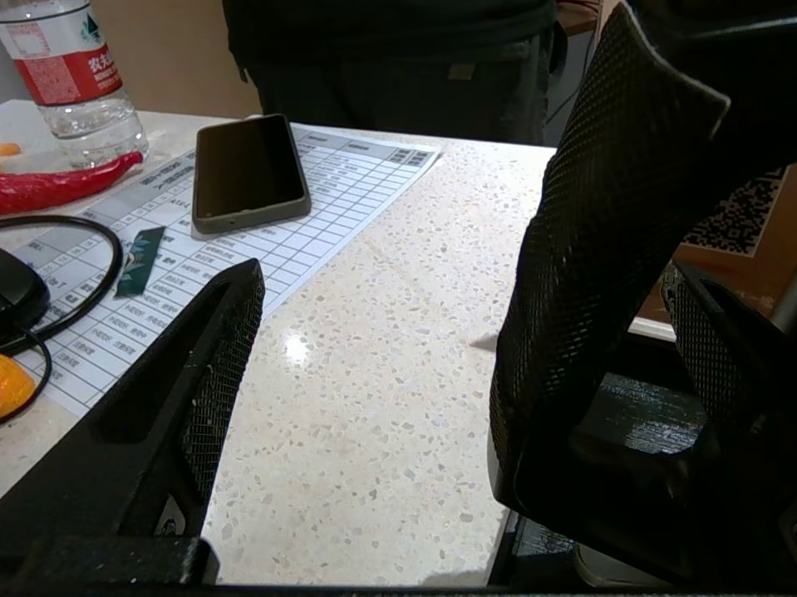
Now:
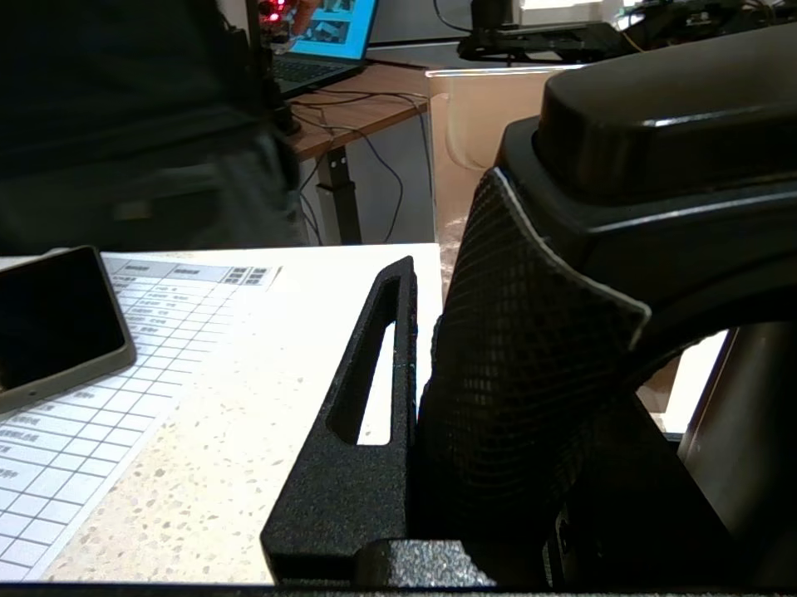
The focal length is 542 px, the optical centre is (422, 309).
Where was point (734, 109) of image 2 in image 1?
out of view
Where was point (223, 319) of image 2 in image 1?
[384, 190]
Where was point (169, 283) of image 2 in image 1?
[342, 154]
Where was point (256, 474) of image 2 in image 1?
[395, 314]
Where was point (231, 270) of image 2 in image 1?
[396, 150]
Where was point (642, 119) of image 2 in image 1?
out of view
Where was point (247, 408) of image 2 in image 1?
[394, 264]
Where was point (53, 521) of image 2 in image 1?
hidden
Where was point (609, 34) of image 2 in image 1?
out of view
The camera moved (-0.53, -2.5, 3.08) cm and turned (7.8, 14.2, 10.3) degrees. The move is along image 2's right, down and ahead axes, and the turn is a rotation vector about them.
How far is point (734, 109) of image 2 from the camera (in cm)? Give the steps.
In image 1: out of view, so can't triangulate
Estimated depth ≈ 4.7 cm
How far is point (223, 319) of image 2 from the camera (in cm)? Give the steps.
In image 1: (384, 190)
Lens distortion: small
Without the rotation = (384, 190) rotated by (-7.8, -14.2, -10.3) degrees = (231, 283)
Shift in y = 283 - 319 = -36 px
Pixels from centre = 283 - 309 = -26 px
Depth = (focal length · move down - pixels from centre · move ahead) / shift = (542 · (-2.5) - (-26) · 3.08) / (-36) = (-1355 - (-80.08)) / (-36) = -1274.92 / (-36) = 35.4 cm
